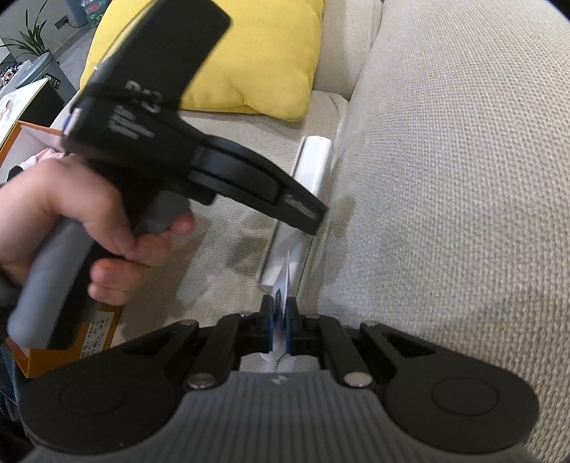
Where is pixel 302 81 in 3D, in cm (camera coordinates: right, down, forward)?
(1.4, -16.8, 24.2)

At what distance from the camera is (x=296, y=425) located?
0.04 metres

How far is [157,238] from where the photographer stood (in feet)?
0.43

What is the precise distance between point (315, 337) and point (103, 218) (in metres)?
0.10

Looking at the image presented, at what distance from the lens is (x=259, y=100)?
0.832ft

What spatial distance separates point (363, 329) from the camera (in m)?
0.09

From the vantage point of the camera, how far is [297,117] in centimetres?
26.2

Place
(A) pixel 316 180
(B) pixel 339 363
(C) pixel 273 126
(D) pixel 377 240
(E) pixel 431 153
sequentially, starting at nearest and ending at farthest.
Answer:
(B) pixel 339 363 < (E) pixel 431 153 < (D) pixel 377 240 < (A) pixel 316 180 < (C) pixel 273 126

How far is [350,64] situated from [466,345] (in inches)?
14.00

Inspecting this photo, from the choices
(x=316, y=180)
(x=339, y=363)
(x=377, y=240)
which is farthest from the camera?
(x=316, y=180)

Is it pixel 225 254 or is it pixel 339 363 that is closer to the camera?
pixel 339 363

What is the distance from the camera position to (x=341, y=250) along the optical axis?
0.540 feet

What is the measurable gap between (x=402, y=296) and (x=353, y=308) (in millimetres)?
35

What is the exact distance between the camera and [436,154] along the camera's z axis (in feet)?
0.34

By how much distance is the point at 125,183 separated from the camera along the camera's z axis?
0.347 ft

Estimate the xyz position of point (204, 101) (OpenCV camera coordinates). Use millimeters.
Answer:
(-100, -166, 272)

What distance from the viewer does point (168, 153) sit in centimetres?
9.5

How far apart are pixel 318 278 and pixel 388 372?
12.0 cm

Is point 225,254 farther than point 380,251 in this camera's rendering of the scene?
Yes

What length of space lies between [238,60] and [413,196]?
228 mm

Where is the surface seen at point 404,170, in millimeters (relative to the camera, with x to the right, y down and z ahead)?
(59, -37, 125)

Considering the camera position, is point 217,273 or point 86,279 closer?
point 86,279

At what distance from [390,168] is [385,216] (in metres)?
0.03
